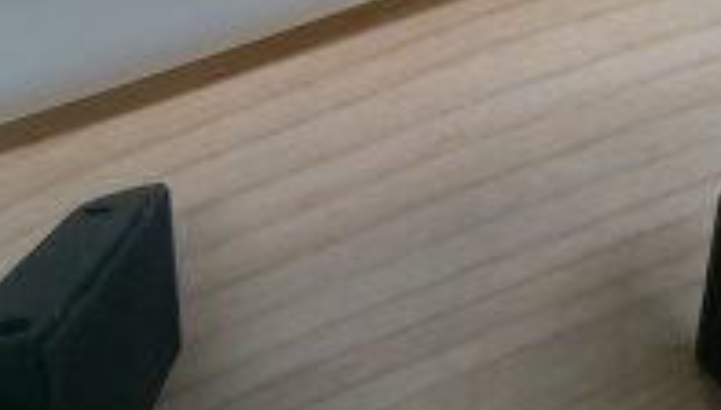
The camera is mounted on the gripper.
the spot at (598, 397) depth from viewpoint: 104 mm
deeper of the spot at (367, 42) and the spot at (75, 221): the spot at (367, 42)
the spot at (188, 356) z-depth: 106 mm
